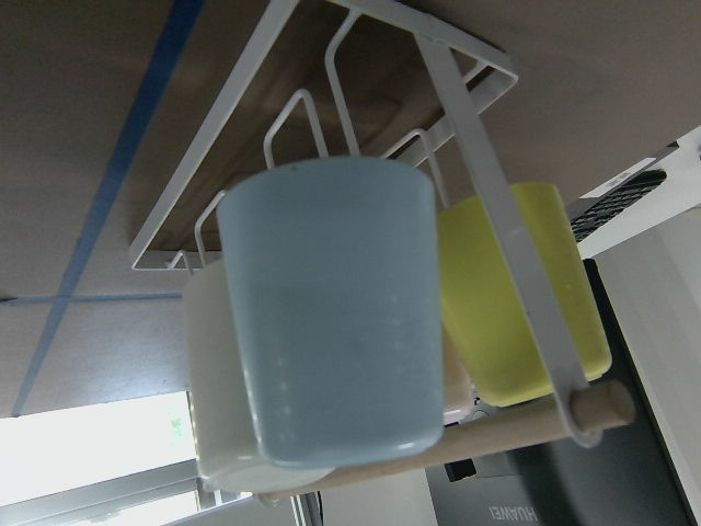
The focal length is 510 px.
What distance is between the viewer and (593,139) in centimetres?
37.4

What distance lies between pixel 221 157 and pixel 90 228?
9.8cm

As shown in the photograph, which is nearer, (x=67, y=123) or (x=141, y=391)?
(x=67, y=123)

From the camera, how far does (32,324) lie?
1.331 ft

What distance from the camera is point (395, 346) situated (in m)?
0.147

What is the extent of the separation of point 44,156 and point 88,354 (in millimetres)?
336

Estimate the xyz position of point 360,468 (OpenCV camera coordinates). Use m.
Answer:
(0.004, 0.097, 0.238)

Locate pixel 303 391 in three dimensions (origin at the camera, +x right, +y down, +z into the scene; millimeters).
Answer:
(-13, 37, 142)

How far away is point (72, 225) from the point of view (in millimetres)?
293

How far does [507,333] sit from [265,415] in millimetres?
107

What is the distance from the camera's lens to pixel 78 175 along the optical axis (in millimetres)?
254

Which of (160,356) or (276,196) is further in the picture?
(160,356)

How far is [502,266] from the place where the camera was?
20.8 cm

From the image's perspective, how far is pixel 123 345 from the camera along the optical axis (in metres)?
0.517

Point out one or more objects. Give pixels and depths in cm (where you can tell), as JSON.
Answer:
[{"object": "yellow cup", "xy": [515, 297]}, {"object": "light-blue IKEA cup", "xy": [330, 308], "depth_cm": 14.3}]

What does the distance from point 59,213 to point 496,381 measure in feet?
0.799

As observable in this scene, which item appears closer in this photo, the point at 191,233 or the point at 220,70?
the point at 220,70

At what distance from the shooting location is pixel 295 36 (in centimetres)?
20.8
